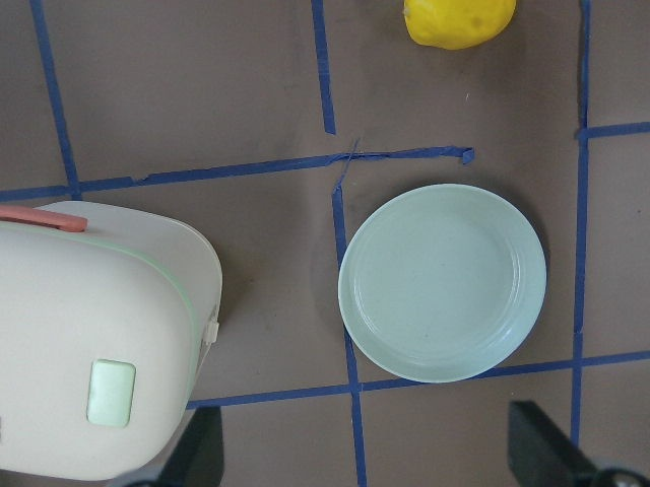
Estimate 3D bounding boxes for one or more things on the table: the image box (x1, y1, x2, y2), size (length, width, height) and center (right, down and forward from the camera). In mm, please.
1. light green plate: [338, 185, 546, 382], [197, 196, 19], [115, 41, 464] mm

